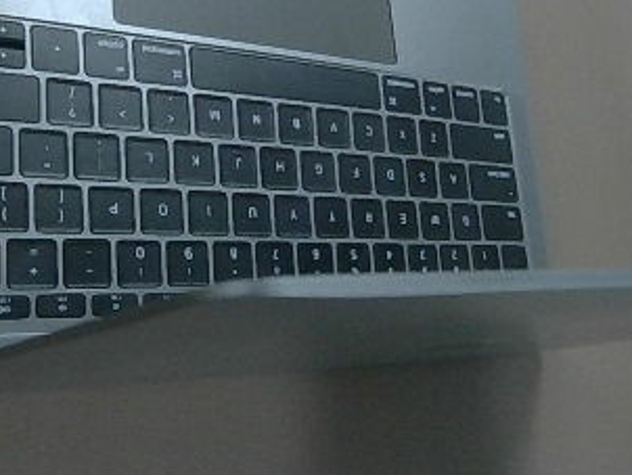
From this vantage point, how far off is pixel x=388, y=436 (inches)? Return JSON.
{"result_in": 15.8}

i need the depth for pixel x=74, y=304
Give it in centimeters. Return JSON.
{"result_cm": 32.1}

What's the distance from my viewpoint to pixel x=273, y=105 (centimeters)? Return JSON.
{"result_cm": 38.2}

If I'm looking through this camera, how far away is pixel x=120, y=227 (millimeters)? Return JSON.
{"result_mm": 335}

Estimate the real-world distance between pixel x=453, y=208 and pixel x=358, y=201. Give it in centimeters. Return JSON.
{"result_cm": 5.3}

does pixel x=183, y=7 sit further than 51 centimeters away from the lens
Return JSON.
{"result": false}

